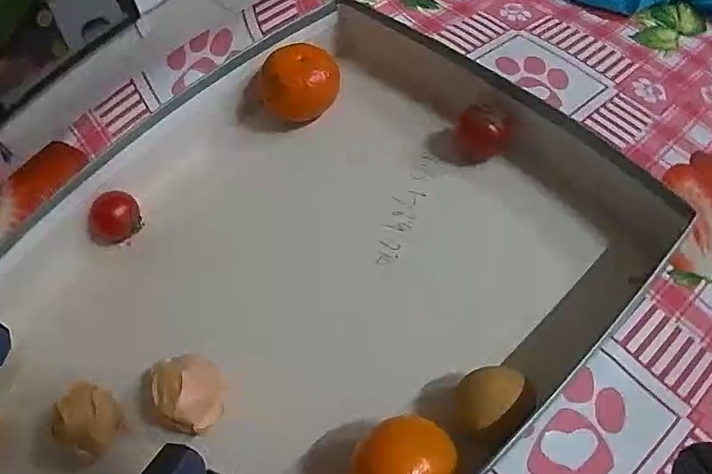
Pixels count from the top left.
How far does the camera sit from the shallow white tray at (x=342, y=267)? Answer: 0.216 m.
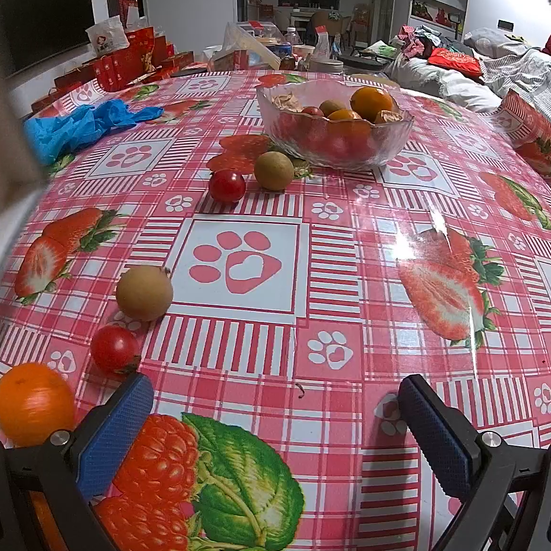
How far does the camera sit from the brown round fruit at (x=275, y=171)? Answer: 0.174 m.
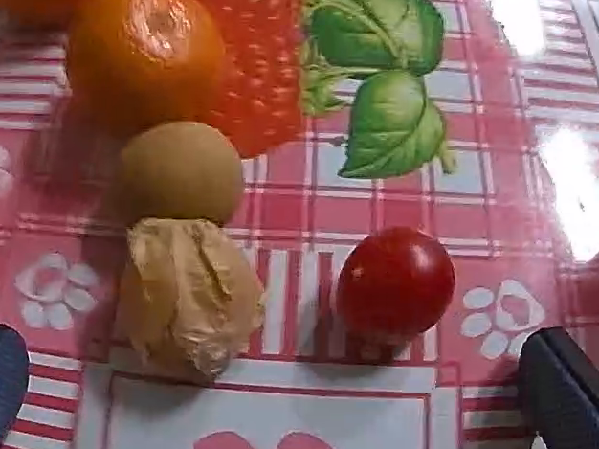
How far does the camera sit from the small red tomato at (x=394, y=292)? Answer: 0.100 m.
